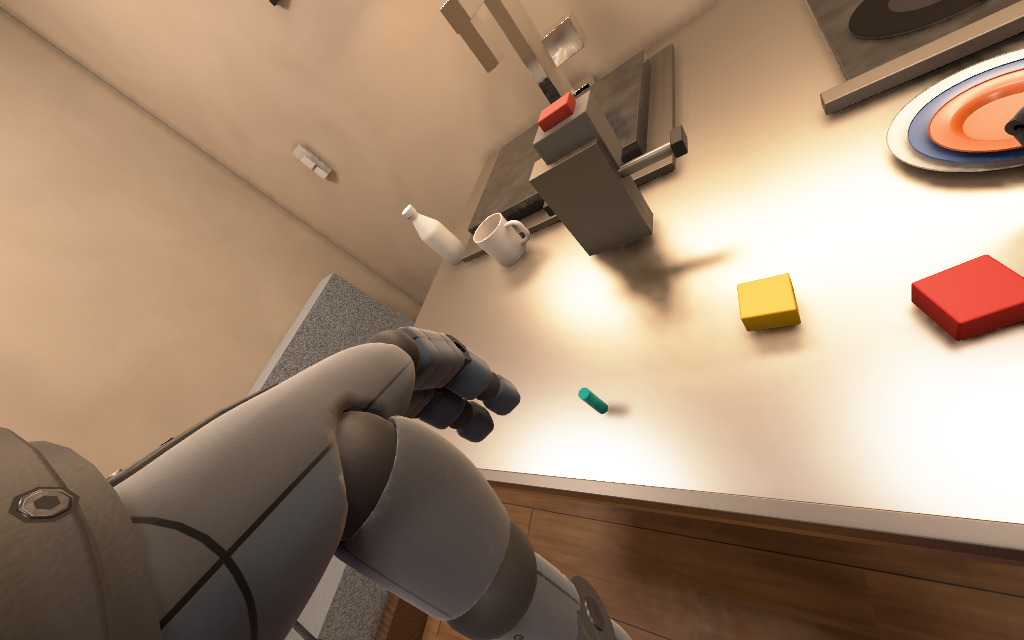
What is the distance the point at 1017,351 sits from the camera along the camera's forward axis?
0.278 m

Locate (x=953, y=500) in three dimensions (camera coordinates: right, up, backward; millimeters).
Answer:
(317, -130, -260)

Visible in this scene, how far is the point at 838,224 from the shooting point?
0.416 metres

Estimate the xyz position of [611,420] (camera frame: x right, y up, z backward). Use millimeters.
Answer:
(129, -130, -468)

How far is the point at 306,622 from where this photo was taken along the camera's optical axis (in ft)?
4.506

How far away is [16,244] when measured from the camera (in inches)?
49.70

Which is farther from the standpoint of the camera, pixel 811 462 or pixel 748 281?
pixel 748 281

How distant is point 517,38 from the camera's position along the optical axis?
2.876ft

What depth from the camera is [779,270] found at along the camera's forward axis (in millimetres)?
431

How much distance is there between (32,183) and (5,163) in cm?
8.2

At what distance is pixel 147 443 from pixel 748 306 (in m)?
2.016

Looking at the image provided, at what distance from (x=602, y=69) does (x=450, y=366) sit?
1.231m

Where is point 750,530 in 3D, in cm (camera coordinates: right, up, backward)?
(67.2, -59.3, -101.8)

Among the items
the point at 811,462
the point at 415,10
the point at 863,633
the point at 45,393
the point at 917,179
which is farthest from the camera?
the point at 45,393

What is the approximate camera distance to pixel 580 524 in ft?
4.371

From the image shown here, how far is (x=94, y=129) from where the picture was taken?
4.799ft

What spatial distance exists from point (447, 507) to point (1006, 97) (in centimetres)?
64.0

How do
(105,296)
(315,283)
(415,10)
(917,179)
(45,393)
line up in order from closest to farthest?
(917,179) → (415,10) → (45,393) → (105,296) → (315,283)

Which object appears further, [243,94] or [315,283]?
[315,283]

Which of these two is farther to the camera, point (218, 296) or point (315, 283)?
point (315, 283)

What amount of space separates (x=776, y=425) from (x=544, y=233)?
1.945 ft

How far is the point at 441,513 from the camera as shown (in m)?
0.067

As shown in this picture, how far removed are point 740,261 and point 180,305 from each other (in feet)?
6.679
